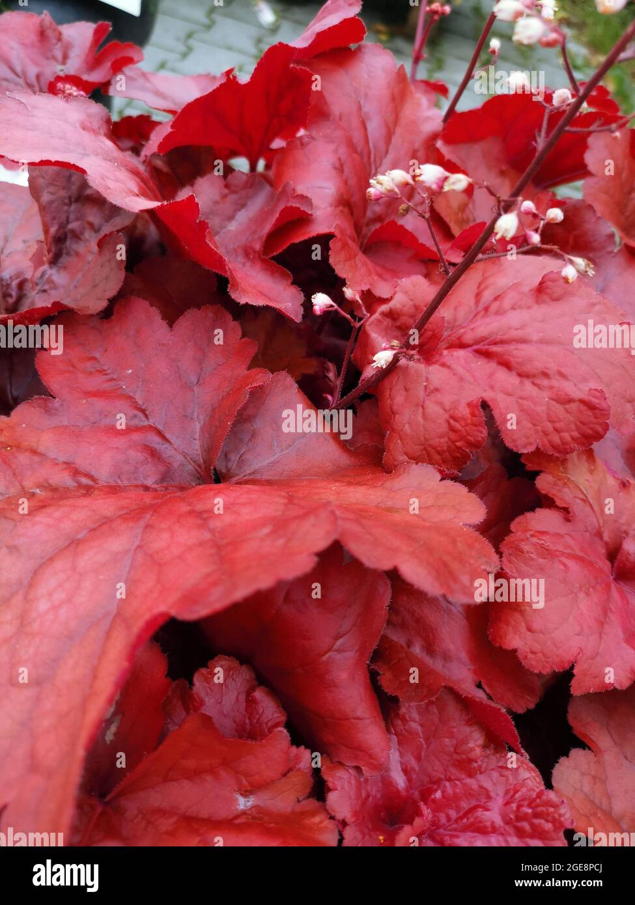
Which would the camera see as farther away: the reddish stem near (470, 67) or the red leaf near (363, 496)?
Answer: The reddish stem
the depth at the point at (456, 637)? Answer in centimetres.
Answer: Around 22.5 cm
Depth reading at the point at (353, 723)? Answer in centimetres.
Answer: Around 21.3 cm
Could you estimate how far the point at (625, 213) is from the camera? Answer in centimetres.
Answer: Around 28.1 cm
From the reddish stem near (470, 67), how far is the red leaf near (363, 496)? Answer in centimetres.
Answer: Around 14.3 cm
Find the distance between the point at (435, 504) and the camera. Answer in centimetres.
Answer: Around 20.3 cm
